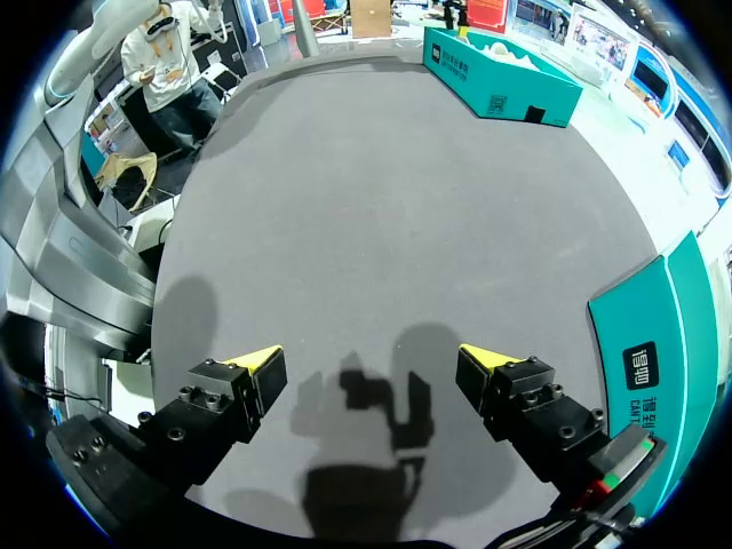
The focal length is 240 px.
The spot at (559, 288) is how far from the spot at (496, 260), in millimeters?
100
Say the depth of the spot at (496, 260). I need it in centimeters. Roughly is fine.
26
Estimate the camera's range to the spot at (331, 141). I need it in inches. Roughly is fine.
15
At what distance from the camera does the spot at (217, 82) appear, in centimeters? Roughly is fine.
123
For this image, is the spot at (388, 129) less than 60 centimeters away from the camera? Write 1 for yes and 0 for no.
1
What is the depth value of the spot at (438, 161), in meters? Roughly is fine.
0.34
